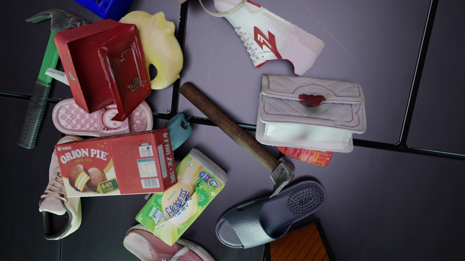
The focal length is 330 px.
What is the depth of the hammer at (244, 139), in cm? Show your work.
Opposite edges: (186, 82), (280, 191)
True size across the line of sight ≈ 28.2 cm
Apparent size = √((280 - 186)² + (191 - 82)²) = 144 px
Distance from the camera = focal length · true size / apparent size = 330 · 28.2 / 144 = 64.6 cm
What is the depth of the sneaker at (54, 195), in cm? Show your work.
Opposite edges: (61, 138), (60, 238)
True size across the line of sight ≈ 22.3 cm
Apparent size = √((61 - 60)² + (238 - 138)²) = 100 px
Distance from the camera = focal length · true size / apparent size = 330 · 22.3 / 100 = 73.6 cm
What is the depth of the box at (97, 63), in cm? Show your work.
Opposite edges: (93, 22), (119, 121)
True size across the line of sight ≈ 19.7 cm
Apparent size = √((119 - 93)² + (121 - 22)²) = 102 px
Distance from the camera = focal length · true size / apparent size = 330 · 19.7 / 102 = 63.7 cm
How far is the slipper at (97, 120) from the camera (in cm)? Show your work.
Opposite edges: (52, 116), (153, 120)
True size across the line of sight ≈ 21.9 cm
Apparent size = √((153 - 52)² + (120 - 116)²) = 101 px
Distance from the camera = focal length · true size / apparent size = 330 · 21.9 / 101 = 71.6 cm
